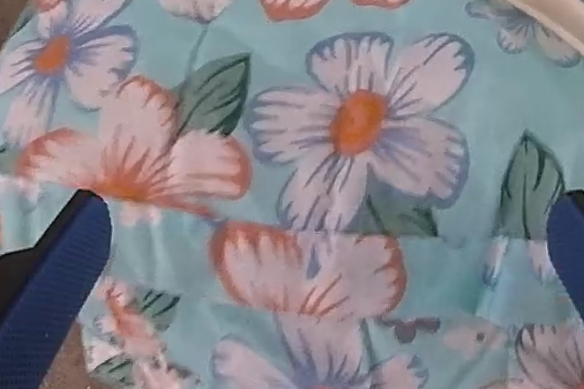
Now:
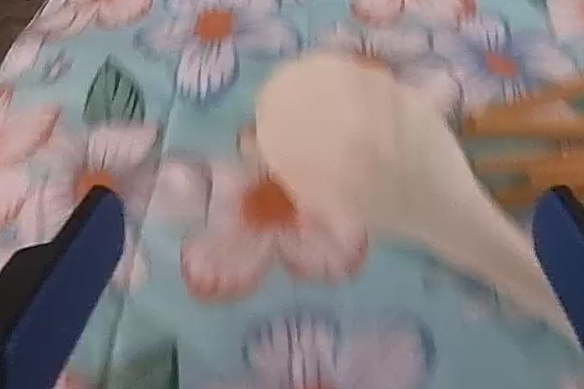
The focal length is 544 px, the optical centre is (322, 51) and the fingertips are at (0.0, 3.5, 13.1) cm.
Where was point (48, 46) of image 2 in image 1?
out of view
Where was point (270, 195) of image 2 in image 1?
out of view
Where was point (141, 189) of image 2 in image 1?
out of view
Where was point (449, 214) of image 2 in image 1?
out of view
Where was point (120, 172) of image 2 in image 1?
out of view
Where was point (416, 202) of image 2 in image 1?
out of view
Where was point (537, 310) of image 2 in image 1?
[572, 44]
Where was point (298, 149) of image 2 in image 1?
out of view
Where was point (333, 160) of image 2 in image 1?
out of view
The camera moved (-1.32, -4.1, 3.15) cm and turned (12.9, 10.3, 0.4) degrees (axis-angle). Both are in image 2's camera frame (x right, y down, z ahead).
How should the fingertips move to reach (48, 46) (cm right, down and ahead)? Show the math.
In image 1: out of view, so can't triangulate
Depth ≈ 21.9 cm
Right of the camera ≈ -12.1 cm
Down from the camera ≈ -0.2 cm
From the fingertips = (right, down, depth) - fingertips = (-12.1, -0.2, 21.9) - (0.0, 3.5, 13.1) = (-12.1, -3.7, 8.8) cm
Between the fingers? no
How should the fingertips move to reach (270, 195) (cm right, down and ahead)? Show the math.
In image 1: out of view, so can't triangulate
Depth ≈ 17.0 cm
Right of the camera = (x - centre x) × depth / focal length = (270 - 322) × 17.0 / 544 = -1.6 cm
Down from the camera = (y - centre y) × depth / focal length = (195 - 51) × 17.0 / 544 = 4.5 cm
From the fingertips = (right, down, depth) - fingertips = (-1.6, 4.5, 17.0) - (0.0, 3.5, 13.1) = (-1.6, 1.0, 3.9) cm
Between the fingers? no
